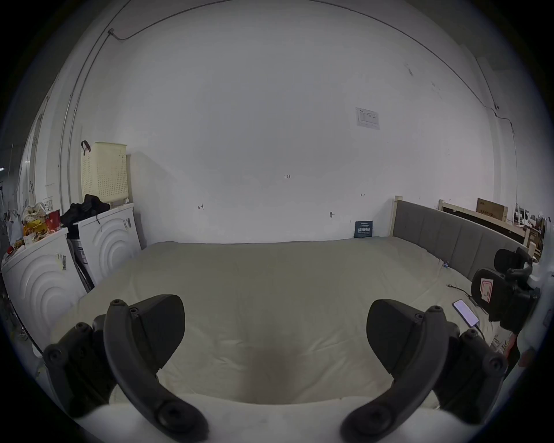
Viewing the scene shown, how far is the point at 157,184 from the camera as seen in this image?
105.8cm

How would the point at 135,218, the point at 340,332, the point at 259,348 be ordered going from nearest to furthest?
1. the point at 259,348
2. the point at 340,332
3. the point at 135,218

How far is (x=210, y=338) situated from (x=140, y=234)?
1312 mm

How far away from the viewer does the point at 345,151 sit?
108.1 centimetres

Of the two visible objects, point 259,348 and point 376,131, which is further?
point 376,131

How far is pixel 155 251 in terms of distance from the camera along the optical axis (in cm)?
93.1

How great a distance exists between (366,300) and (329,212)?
76.4 centimetres

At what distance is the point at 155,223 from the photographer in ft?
3.721

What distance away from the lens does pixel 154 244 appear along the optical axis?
104.9 cm

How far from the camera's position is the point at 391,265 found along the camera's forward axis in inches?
29.10

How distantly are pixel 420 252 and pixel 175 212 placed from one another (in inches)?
69.38

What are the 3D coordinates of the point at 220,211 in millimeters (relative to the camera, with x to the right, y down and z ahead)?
(-414, -77, 1146)

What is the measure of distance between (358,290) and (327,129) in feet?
3.487

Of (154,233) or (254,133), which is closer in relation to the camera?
(254,133)

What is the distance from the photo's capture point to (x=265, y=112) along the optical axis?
0.983 metres

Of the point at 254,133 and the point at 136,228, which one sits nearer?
the point at 254,133

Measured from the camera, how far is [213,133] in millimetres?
998

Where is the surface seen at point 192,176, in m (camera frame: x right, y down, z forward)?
(-0.624, -0.335, 1.068)

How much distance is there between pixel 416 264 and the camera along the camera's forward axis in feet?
2.264

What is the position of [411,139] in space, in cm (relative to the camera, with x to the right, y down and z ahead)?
(124.2, -77.2, 105.6)

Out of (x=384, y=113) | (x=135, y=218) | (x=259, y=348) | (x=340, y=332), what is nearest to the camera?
(x=259, y=348)

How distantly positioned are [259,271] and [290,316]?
327mm

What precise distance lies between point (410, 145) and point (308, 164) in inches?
41.40
